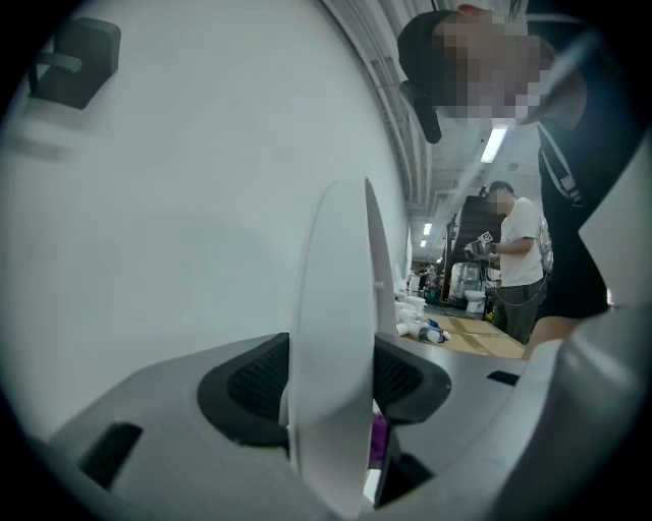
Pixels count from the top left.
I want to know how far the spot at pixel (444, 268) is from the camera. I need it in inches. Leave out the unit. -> 149.1
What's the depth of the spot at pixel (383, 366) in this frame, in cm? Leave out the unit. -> 7.8
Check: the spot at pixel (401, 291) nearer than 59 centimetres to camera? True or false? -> False.
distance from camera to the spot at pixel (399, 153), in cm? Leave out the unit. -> 179.7
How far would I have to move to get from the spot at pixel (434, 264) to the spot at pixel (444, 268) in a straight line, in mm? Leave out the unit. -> 1378
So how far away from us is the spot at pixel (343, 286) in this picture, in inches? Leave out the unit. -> 3.9
